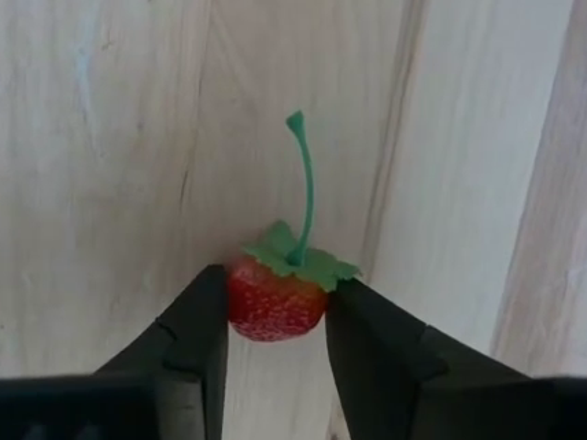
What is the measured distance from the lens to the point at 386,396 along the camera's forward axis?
7.2 centimetres

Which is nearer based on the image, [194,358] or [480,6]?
[194,358]

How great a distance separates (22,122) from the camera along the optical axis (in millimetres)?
84

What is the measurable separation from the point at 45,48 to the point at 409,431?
3.64 inches

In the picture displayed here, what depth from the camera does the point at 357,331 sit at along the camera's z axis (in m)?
0.082

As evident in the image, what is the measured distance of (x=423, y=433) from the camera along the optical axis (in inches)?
2.40

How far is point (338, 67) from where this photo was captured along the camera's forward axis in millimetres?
99

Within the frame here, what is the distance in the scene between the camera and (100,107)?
87mm

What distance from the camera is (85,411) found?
0.109 ft

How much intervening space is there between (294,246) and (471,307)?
54 mm

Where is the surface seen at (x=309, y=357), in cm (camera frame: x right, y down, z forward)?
(0.4, 3.5, 11.4)

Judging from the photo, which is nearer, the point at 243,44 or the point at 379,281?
the point at 243,44

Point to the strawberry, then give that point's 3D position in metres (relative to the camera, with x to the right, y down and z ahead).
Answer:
(277, 298), at (-0.004, 0.017, 0.095)

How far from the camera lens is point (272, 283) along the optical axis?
95mm

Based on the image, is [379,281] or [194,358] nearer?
[194,358]

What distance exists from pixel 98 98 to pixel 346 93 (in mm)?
54

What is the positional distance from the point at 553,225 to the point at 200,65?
100 millimetres

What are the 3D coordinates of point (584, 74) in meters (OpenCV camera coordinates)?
(0.071, -0.036, 0.117)
